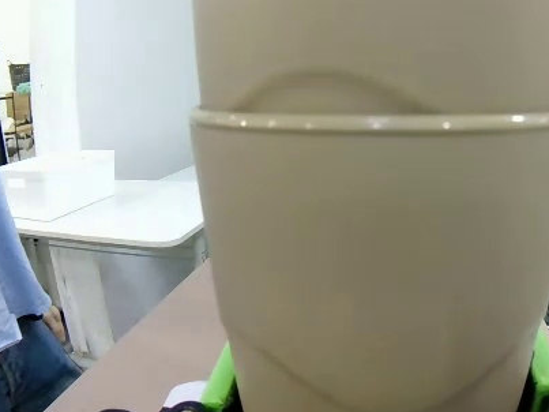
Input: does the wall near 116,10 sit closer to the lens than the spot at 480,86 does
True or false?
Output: false
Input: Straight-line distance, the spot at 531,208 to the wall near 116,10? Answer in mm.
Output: 2321
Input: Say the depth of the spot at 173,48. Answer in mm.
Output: 2680
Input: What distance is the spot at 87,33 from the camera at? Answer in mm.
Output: 1893
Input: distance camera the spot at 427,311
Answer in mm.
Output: 73
